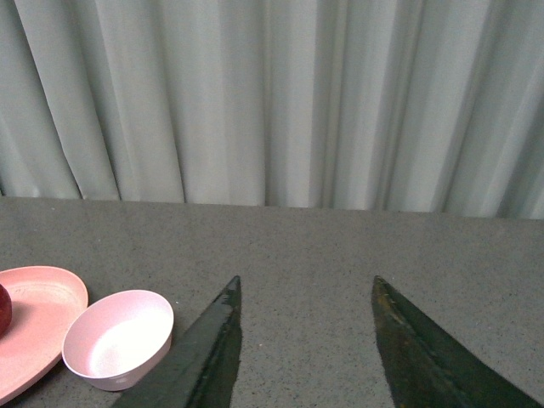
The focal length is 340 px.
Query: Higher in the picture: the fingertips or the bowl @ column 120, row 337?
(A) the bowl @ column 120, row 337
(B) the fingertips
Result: (B)
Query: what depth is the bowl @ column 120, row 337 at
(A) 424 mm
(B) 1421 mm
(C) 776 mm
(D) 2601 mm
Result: (A)
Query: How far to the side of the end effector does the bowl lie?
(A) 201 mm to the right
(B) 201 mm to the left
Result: (B)
